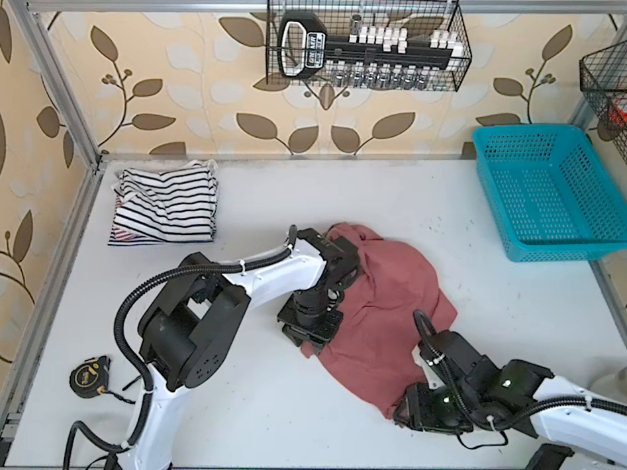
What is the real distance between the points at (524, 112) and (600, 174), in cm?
21.9
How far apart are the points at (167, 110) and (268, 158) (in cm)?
27.0
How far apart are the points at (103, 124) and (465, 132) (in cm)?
88.7
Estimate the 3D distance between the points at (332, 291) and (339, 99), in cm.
49.4
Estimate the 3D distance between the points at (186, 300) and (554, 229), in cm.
87.1
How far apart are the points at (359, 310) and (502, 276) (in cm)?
34.5
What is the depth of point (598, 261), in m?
1.088
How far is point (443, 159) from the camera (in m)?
1.249
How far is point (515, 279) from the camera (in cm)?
102.1
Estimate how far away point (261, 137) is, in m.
1.214
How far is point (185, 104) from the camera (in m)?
1.136
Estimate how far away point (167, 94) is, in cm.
111.9
